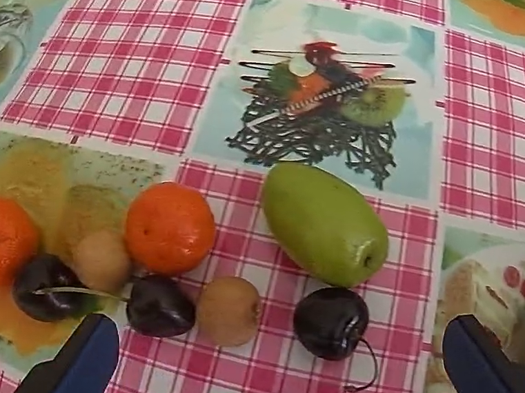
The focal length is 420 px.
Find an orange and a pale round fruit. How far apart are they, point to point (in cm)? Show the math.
Orange: at (170, 221), depth ≈ 15.5 cm
Pale round fruit: at (228, 305), depth ≈ 14.9 cm
Difference across the image ≈ 3.7 cm
Depth difference = 15.5 − 14.9 = 0.6 cm
Total distance = √(difference across the image² + depth difference²) = √(3.7² + 0.6²) = 3.7 cm
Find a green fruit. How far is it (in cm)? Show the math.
Pixel: (328, 227)
Edge pixels: (265, 178), (379, 268)
Size in the image = √((379 − 265)² + (268 − 178)²) = 145 px
Real size ≈ 5.6 cm
Depth = focal length × real size / size in the image = 420 × 5.6 / 145 = 16.2 cm
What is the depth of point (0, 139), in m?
0.20
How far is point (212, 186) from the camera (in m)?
0.19
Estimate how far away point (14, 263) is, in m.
0.15
